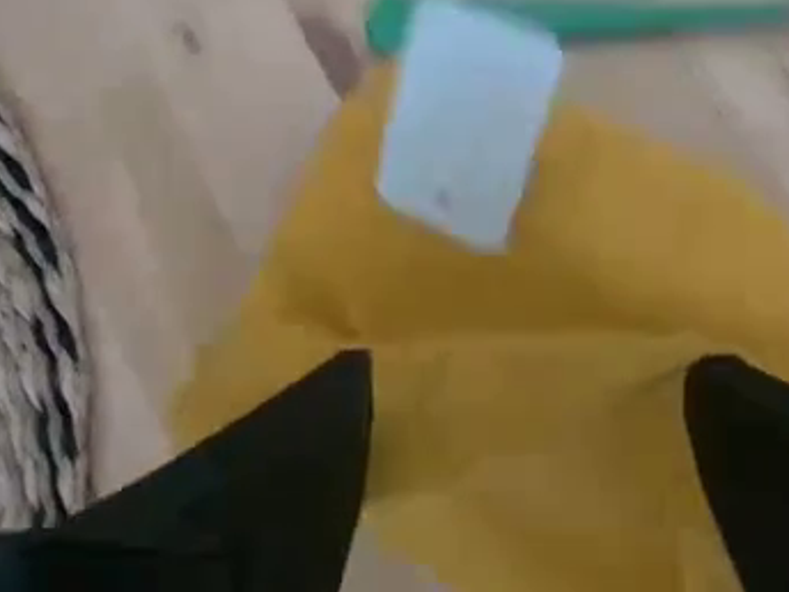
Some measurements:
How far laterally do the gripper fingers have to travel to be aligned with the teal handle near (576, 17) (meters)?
Right: 0.022 m.
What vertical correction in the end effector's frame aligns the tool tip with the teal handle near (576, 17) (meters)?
Up: 0.045 m.
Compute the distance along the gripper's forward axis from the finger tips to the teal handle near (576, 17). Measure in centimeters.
Roughly 11.1 cm.
